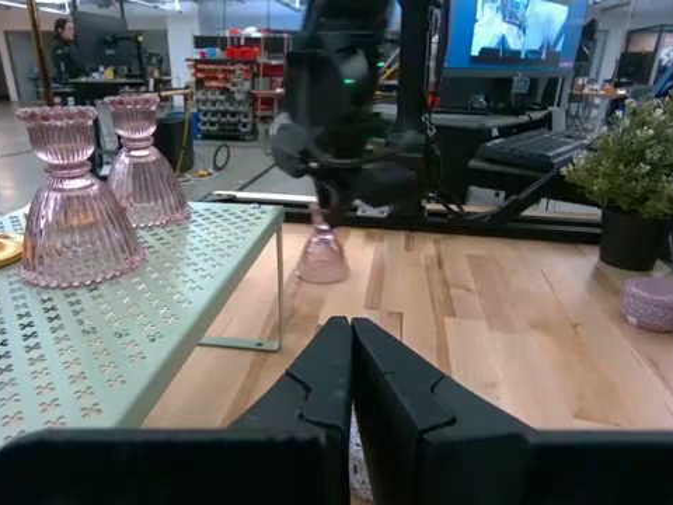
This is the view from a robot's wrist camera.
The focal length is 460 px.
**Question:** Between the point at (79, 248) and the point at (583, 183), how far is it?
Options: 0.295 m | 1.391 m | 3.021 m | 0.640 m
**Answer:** 0.640 m

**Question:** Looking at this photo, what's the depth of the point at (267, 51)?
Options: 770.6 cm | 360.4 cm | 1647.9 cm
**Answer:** 360.4 cm

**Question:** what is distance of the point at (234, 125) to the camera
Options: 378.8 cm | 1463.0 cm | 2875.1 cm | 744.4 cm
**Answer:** 378.8 cm

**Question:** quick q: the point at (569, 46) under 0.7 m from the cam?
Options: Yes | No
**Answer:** No

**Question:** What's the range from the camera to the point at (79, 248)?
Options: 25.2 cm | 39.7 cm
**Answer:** 25.2 cm

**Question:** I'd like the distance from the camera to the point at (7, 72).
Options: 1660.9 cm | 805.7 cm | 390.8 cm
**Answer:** 390.8 cm

